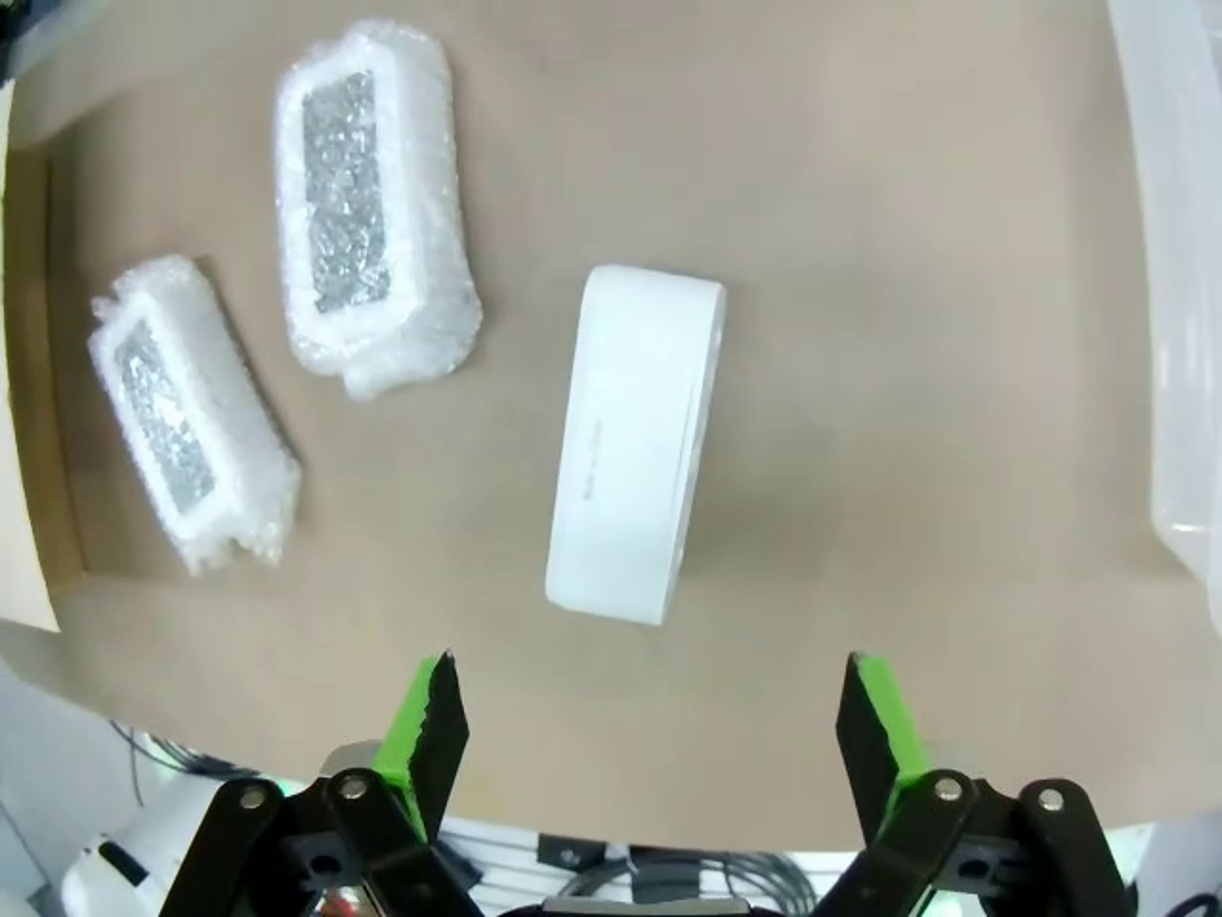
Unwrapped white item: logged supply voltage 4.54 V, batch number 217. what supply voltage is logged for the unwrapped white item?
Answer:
The logged supply voltage is 4.54 V.
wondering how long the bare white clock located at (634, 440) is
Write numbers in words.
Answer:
Five inches.
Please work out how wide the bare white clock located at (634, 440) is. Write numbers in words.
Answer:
Two inches.
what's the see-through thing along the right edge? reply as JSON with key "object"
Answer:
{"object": "translucent plastic container"}
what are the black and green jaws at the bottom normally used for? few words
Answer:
gripping and picking up objects
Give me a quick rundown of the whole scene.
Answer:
A brown work surface holds two bubble-wrapped white items with grey front panels on the left and a bare white block-shaped item near the middle. A translucent plastic container is at the right edge and part of what looks like a cardboard box is at the left. Black gripper fingers with green parts reach in from the bottom, with cables behind them.
